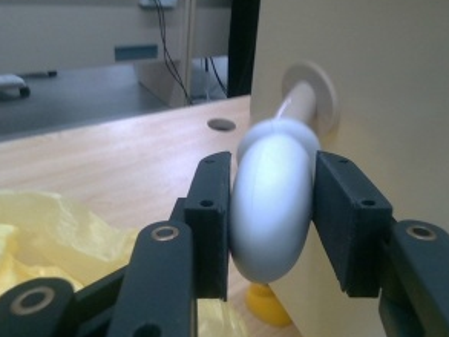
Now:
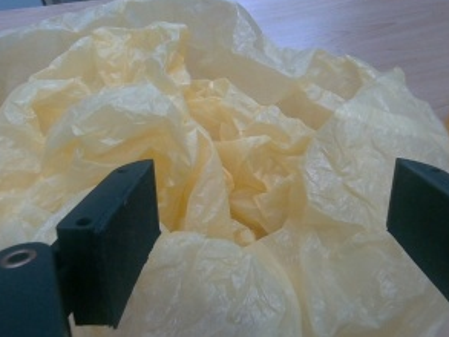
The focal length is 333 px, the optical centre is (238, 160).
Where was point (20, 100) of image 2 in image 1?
out of view
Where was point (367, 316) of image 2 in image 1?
out of view
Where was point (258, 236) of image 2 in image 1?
out of view
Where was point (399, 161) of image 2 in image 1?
out of view
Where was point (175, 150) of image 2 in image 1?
out of view
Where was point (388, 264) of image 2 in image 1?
out of view
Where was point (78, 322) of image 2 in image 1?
on the gripper
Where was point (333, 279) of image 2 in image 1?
out of view
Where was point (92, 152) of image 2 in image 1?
out of view
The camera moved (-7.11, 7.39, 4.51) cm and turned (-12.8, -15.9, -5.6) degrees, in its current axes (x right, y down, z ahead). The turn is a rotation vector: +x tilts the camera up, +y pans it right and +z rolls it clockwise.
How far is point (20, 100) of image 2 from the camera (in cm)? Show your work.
Match in image 1: out of view, so can't triangulate
Estimated depth ≈ 16.4 cm
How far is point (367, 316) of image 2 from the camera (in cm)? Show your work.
Match in image 1: out of view, so can't triangulate
Estimated depth ≈ 10.8 cm
